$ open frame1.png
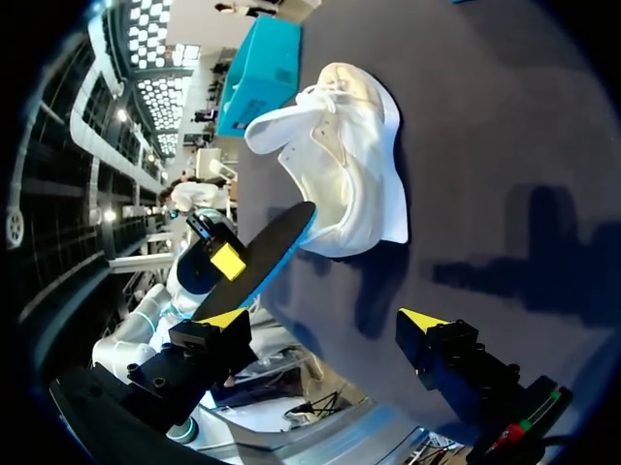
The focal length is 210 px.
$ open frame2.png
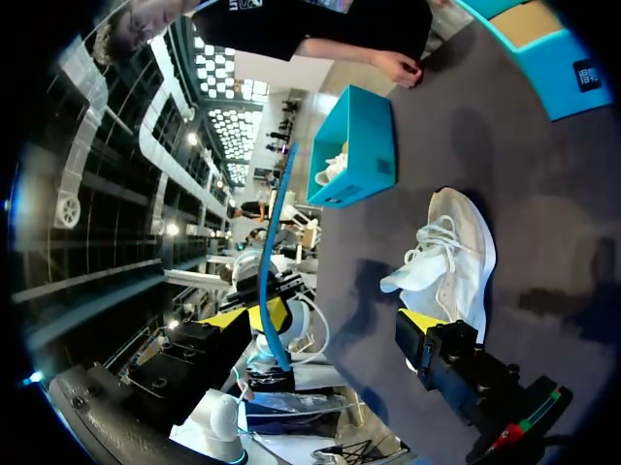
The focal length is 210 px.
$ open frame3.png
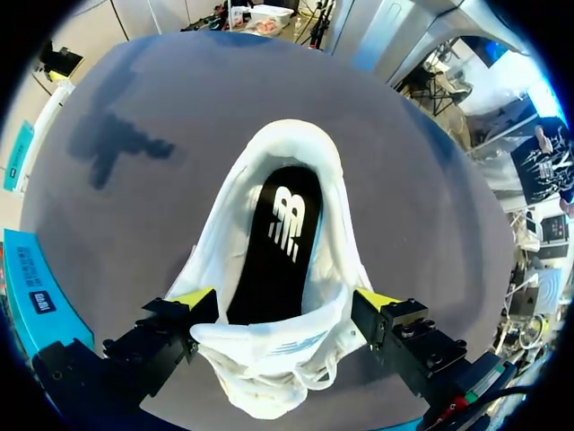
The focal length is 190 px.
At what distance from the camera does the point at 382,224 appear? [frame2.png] 53.3 cm
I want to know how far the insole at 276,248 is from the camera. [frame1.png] 17.1 cm
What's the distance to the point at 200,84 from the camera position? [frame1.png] 480.2 cm
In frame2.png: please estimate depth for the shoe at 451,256 21.9 cm
